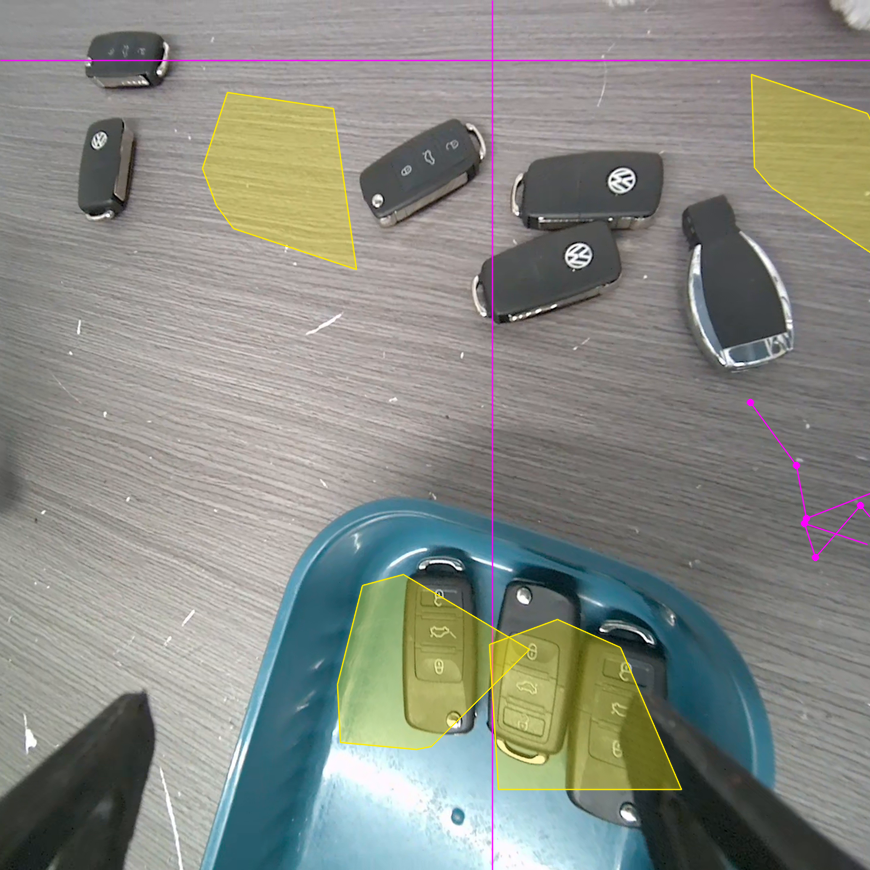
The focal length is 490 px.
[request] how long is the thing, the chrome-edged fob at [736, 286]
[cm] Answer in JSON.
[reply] {"answer_cm": 7.4}
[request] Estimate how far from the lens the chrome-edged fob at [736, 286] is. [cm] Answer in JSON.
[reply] {"answer_cm": 21.1}
